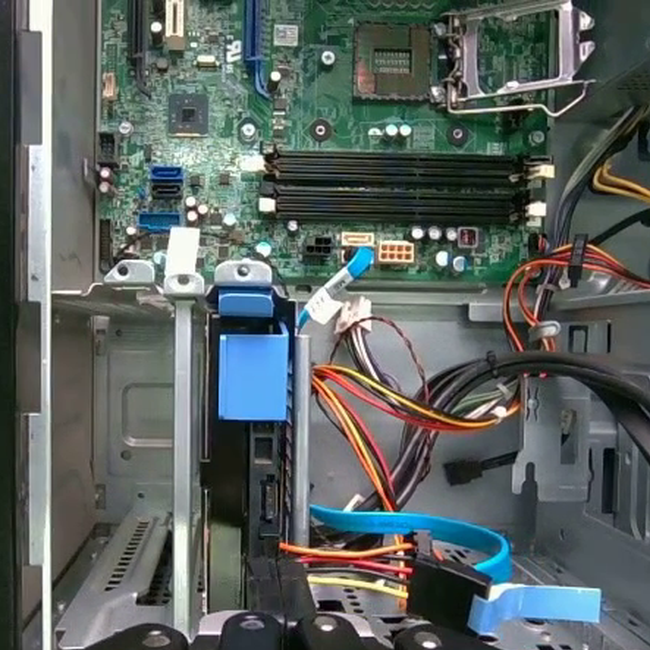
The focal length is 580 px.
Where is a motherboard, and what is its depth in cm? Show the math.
Pixel: (282, 128)
Opposite edges: (99, 136), (546, 143)
Span in pixels = √((546 − 99)² + (143 − 136)²) = 447 px
True span ≈ 24.2 cm
Depth = focal length × true span / span in pixels = 580 × 24.2 / 447 = 31.4 cm
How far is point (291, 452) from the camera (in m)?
0.189
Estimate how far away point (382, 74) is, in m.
0.310
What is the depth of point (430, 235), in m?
0.306
